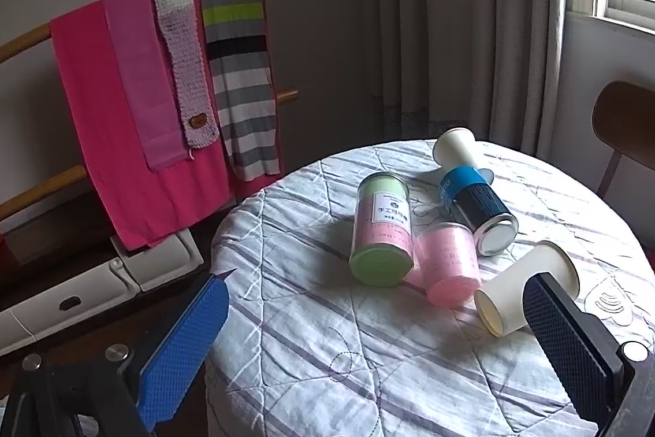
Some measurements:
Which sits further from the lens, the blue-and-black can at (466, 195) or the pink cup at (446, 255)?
the blue-and-black can
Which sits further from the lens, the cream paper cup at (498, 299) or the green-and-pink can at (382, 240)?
the green-and-pink can
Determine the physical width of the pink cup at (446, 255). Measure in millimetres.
56 millimetres
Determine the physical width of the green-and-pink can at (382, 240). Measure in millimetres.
60 millimetres
